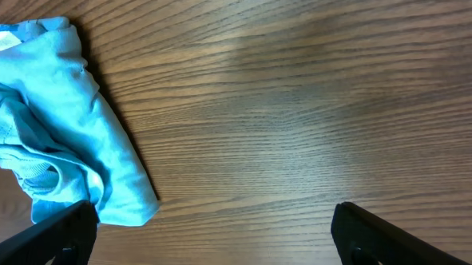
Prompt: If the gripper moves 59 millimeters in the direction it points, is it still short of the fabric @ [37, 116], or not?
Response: yes

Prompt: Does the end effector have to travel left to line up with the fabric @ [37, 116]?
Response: yes

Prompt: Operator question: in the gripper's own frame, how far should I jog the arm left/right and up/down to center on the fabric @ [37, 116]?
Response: left by 164 millimeters, down by 24 millimeters

